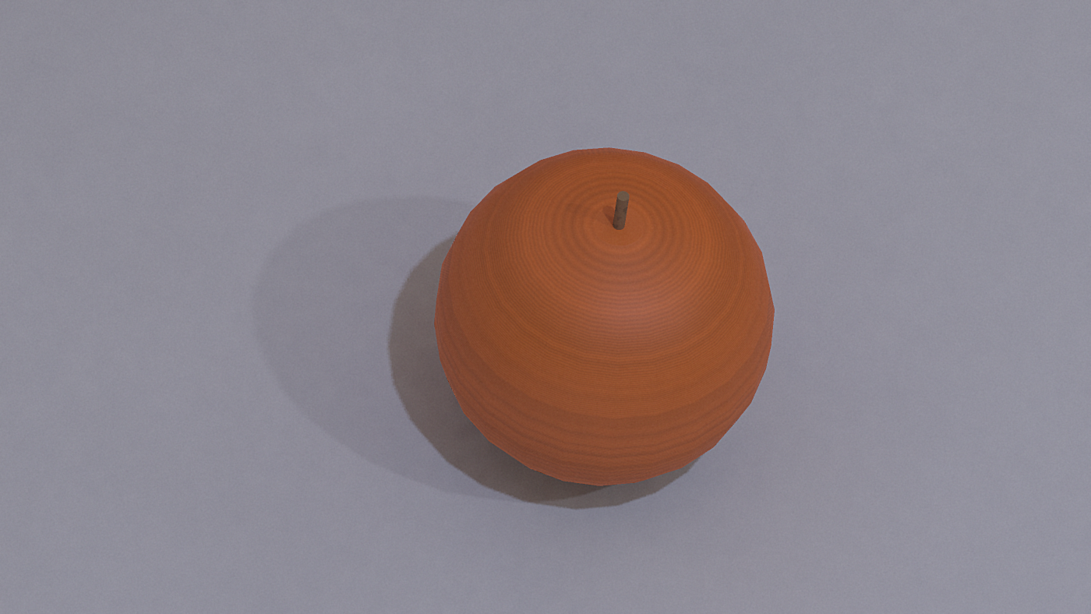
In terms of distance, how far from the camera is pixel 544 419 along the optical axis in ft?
2.567

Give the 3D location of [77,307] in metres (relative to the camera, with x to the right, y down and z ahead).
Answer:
(-0.104, 0.000, 0.840)

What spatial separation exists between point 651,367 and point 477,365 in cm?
3.8

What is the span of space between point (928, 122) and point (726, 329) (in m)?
0.127

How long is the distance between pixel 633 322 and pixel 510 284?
0.027 meters

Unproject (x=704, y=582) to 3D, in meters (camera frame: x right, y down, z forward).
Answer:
(0.034, 0.059, 0.812)

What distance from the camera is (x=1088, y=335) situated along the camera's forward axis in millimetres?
857

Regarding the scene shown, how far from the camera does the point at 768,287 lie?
800mm

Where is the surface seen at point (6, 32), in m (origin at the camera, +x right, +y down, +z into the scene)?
(-0.126, -0.064, 0.882)

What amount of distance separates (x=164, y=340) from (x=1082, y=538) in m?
0.207

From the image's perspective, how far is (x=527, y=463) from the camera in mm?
799

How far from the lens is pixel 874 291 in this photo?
33.82 inches

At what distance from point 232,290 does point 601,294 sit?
0.356 feet

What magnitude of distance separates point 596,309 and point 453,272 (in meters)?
0.037

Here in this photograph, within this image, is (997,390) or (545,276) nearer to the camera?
(545,276)

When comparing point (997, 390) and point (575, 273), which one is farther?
point (997, 390)

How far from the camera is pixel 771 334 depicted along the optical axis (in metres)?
0.802

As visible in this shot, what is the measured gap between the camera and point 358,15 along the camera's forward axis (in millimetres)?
893

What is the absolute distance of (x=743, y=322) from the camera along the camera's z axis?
78.6 cm

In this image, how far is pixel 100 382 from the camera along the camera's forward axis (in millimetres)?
829
